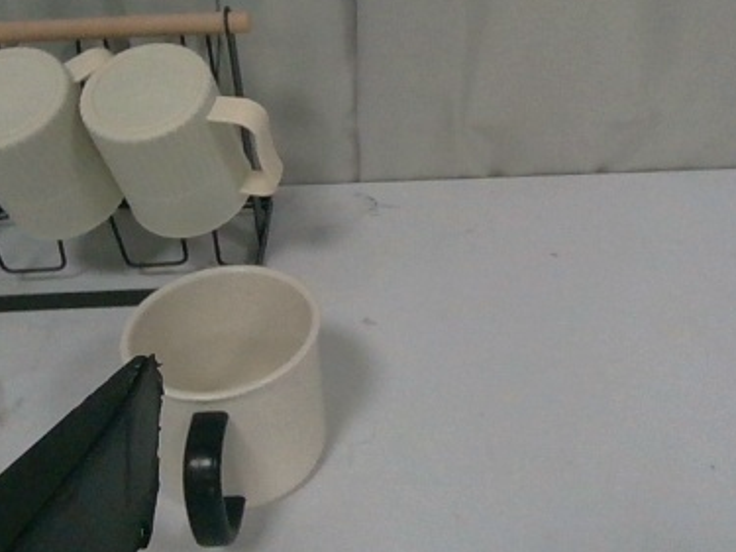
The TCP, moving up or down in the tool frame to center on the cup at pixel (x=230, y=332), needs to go 8.7 inches down.
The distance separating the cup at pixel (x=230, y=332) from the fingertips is 14.0 inches.
